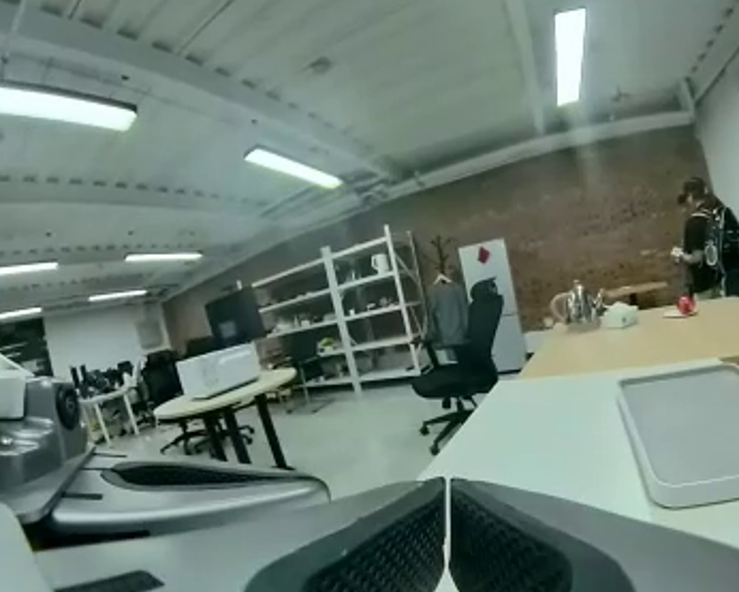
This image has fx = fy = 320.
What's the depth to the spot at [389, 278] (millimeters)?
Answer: I'd estimate 4410 mm.
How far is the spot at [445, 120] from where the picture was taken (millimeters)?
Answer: Close to 3237 mm.
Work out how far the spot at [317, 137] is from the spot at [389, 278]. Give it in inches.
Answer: Somewhere around 81.7 in.
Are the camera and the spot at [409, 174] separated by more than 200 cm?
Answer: Yes.
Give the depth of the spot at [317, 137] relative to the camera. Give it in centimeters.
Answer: The spot at [317, 137] sits about 292.3 cm away.
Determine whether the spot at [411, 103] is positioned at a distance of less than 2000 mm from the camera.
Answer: No.
